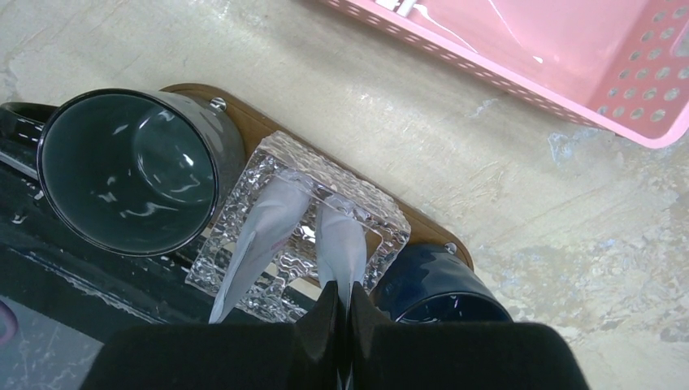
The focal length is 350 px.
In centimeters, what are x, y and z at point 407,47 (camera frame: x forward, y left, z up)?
(27.7, -4.5, 12.0)

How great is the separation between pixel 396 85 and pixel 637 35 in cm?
19.2

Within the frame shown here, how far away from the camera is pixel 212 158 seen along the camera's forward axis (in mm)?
181

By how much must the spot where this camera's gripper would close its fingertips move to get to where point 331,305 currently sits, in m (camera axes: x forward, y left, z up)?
(-0.039, 0.003, 0.004)

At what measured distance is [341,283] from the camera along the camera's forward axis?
133mm

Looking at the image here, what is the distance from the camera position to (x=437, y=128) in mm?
298

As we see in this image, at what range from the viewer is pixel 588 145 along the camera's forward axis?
30.9cm

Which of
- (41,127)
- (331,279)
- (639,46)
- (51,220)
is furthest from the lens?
(51,220)

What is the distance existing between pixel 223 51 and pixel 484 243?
280mm

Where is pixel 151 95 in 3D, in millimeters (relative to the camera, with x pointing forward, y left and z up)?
(171, 97, 51)

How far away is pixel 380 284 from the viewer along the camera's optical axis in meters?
0.274

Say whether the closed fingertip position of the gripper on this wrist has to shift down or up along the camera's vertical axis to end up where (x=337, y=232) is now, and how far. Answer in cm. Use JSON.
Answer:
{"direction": "up", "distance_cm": 1.9}

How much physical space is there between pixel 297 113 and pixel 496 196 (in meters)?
0.191

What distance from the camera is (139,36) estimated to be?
26.5 centimetres

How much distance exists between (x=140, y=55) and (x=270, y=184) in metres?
0.173

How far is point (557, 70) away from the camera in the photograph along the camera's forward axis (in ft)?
0.940

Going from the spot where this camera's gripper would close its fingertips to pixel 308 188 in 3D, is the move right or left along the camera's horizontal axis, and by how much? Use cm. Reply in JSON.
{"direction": "left", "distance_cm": 2.2}

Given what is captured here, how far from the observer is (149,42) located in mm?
266

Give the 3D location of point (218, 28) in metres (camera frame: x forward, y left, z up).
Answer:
(0.266, 0.100, 0.130)

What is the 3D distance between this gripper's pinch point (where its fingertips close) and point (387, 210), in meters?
0.095

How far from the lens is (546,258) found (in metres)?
0.340

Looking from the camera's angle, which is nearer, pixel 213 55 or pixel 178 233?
pixel 178 233

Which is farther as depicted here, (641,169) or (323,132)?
(641,169)

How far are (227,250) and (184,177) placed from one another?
88mm

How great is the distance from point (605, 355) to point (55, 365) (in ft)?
1.851

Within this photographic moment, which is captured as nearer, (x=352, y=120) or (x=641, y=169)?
(x=352, y=120)

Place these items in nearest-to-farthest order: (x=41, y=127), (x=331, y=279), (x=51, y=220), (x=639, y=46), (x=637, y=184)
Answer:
(x=331, y=279) → (x=41, y=127) → (x=639, y=46) → (x=51, y=220) → (x=637, y=184)
